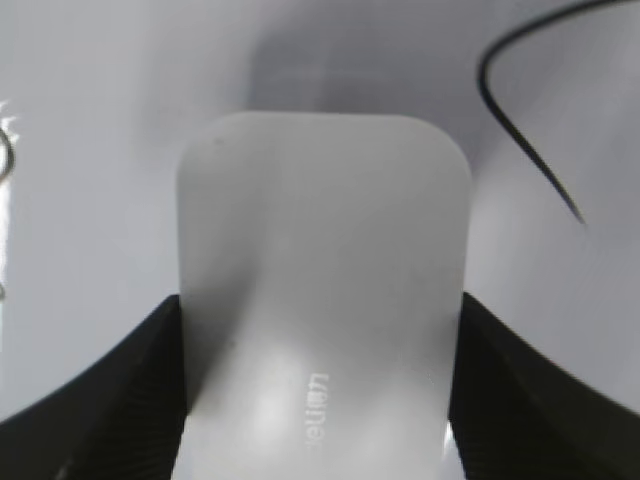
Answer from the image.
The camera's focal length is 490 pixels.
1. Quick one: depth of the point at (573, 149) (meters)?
I'd estimate 0.159 meters.
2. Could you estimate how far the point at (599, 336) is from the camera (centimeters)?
That's 18.3 centimeters.
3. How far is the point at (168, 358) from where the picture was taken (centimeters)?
It's roughly 9.6 centimeters from the lens.
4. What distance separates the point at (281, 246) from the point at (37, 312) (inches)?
~5.5 inches
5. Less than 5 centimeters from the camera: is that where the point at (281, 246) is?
No
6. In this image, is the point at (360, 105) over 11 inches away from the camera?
No
